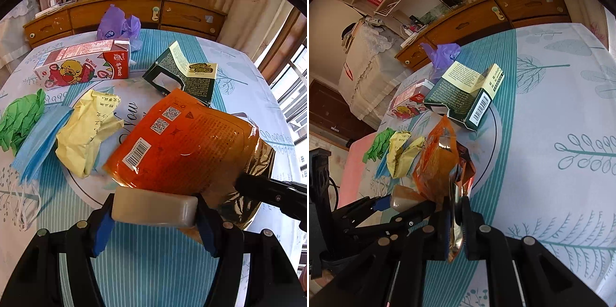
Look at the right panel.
**Question:** Seen from the camera, which is farther off, the surface at <481, 137> or the orange snack bag at <438, 165>?
**Answer:** surface at <481, 137>

**Question:** What distance is the patterned cloth at <573, 117> from the camera at? (in mm) A rough figure will do. Digits only.
**Answer:** 115

**Question:** Quick one: depth of the surface at <386, 118>? (in mm) A rough figure will do. Digits only.
**Answer:** 437

**Question:** How much further from the camera does the surface at <379, 65> appear to be than the surface at <391, 208>? (in mm) A rough figure will do. Digits only.
**Answer:** 637

**Question:** Work out how far the surface at <348, 74> is from the camera's viewpoint. (in mm) A rough figure will do. Digits only.
**Answer:** 1129

**Question:** camera to the surface at <499, 52> distance pls
(in mm) A rough figure will do. Digits only.
**Answer:** 221

